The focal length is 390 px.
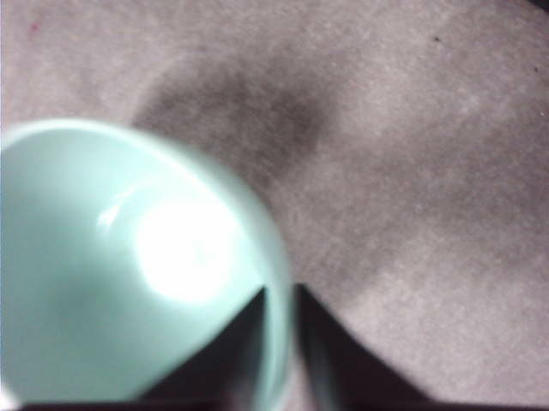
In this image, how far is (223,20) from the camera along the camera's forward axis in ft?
0.48

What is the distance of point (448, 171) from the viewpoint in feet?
0.47

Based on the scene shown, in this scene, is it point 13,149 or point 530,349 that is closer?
point 13,149

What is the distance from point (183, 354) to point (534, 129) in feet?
0.53

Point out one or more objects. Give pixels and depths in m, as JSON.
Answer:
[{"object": "mint-green bowl", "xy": [104, 274], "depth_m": 0.166}]

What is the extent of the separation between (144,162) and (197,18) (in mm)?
59

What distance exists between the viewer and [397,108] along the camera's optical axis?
142 mm

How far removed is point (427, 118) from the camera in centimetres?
14.1

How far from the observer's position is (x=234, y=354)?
0.08m

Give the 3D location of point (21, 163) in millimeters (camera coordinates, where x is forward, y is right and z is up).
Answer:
(129, -86, 14)

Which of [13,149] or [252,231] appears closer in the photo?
[13,149]

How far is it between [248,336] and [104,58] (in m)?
0.13

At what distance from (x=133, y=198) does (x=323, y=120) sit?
3.31 inches

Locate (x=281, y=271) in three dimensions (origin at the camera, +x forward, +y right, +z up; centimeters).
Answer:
(16.0, 0.0, -2.8)

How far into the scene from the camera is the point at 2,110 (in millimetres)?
175

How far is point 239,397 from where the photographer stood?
76mm

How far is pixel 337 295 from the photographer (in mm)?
164
